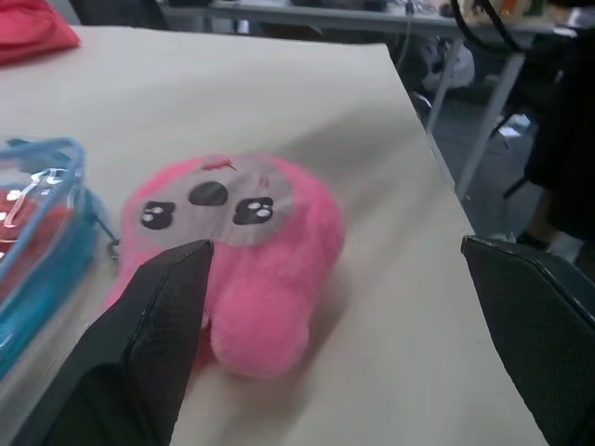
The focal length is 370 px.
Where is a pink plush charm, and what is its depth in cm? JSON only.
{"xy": [270, 217], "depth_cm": 14.2}
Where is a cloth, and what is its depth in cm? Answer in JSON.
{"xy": [33, 30], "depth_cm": 46.4}
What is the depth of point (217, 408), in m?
0.130
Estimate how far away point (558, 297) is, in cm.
6.5
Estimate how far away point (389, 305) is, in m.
0.176
